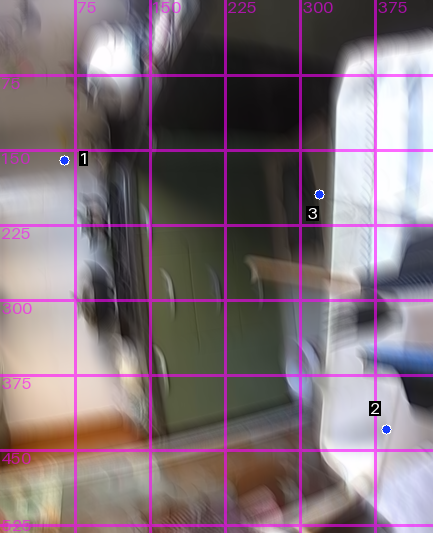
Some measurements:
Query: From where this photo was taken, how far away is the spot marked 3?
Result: 66.1 in
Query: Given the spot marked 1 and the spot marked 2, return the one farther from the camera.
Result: the spot marked 1
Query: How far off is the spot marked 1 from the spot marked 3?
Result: 59.9 in
